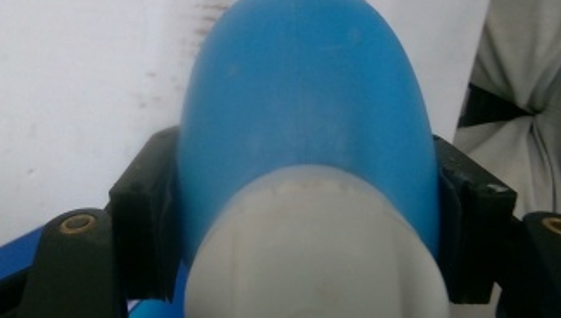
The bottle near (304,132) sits 0.075 m from the camera.
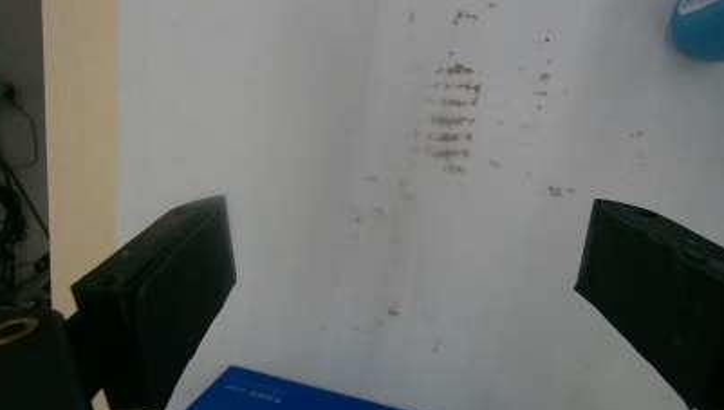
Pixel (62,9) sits 0.335 m from the camera.
